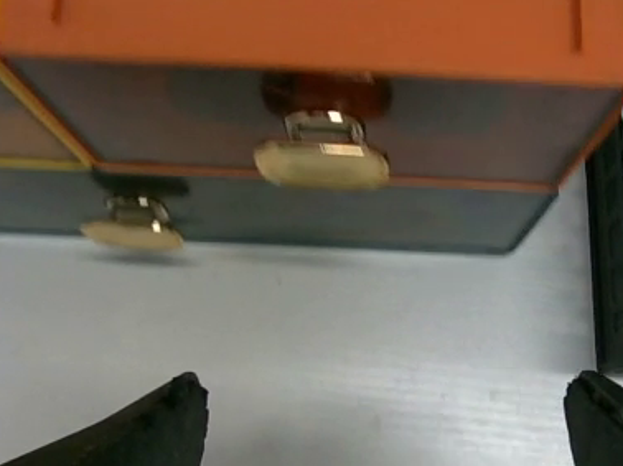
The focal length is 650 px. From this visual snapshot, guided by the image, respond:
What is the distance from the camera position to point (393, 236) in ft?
0.945

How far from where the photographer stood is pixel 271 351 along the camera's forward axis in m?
0.295

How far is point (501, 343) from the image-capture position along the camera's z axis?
0.944 feet

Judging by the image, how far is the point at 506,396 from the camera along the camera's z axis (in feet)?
0.918

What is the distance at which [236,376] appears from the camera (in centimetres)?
29.3

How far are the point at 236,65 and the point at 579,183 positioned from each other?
0.206 meters

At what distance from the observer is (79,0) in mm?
175

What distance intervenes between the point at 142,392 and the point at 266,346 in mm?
58

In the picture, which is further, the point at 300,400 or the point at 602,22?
the point at 300,400

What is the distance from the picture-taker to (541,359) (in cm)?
28.3

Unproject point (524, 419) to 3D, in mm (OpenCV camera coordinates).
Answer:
(95, 83, 276)

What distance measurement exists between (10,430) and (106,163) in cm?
13.7

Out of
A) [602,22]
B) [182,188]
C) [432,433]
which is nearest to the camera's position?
[602,22]

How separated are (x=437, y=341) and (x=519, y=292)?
0.046 meters

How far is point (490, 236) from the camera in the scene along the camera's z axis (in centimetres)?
27.9

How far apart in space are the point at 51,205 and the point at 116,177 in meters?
0.050

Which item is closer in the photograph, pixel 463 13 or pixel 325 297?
pixel 463 13

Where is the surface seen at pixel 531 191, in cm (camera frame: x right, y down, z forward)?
(7.9, -1.5, 22.9)

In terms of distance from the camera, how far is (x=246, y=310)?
0.993 feet

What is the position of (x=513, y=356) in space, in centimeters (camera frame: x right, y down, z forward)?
(9.2, 5.6, 28.5)

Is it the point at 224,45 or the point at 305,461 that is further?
the point at 305,461

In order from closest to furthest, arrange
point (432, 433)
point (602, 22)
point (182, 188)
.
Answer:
1. point (602, 22)
2. point (182, 188)
3. point (432, 433)

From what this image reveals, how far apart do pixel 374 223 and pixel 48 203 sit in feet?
0.439
